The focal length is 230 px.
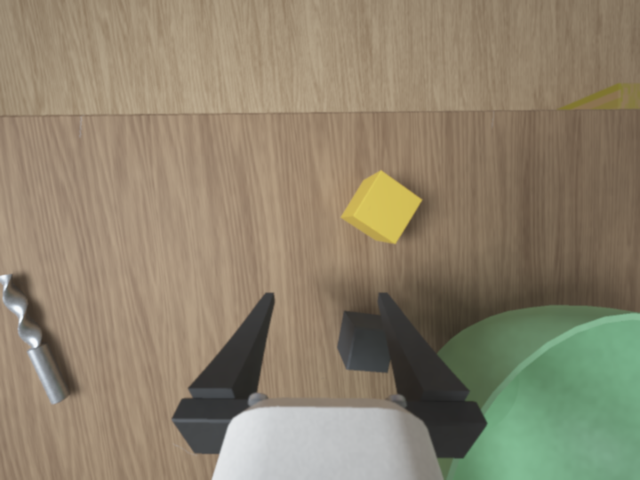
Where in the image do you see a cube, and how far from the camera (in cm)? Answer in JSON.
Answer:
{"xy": [363, 342], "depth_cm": 13.5}

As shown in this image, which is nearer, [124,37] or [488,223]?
[488,223]

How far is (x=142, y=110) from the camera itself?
2.749ft

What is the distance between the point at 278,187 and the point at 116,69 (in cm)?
113.5

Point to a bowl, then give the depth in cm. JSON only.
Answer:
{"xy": [552, 396], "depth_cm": 17.7}

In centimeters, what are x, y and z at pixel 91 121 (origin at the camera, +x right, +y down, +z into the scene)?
(-13.1, -6.8, 13.0)

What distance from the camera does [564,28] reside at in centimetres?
108.3

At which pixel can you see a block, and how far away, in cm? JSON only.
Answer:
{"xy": [381, 208], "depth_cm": 12.8}

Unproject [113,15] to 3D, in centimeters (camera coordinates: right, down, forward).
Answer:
(-73.6, -79.9, 80.4)

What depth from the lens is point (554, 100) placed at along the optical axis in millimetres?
1101

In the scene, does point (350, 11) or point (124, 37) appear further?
point (350, 11)

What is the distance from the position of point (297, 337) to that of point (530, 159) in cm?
22.2

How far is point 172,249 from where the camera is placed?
0.462 feet

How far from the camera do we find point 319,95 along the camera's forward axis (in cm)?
93.1

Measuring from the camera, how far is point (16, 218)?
127mm

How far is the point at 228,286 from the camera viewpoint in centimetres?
14.7

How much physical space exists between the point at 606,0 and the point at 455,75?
912 mm

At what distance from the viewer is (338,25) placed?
923mm

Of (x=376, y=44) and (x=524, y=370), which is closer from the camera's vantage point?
(x=524, y=370)

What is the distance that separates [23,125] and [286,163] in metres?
0.14
